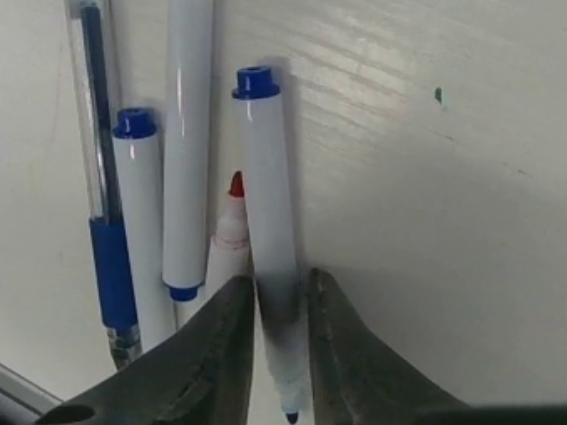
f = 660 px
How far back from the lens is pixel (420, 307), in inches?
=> About 5.5 inches from the camera.
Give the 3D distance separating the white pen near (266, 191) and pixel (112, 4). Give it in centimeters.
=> My estimate is 5.2 centimeters.
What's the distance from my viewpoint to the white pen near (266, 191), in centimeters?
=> I'd estimate 13.7 centimeters.
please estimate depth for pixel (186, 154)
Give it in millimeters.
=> The camera is 143 millimeters from pixel (186, 154).
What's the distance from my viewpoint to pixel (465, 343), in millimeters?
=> 138 millimeters.
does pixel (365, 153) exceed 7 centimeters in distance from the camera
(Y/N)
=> Y
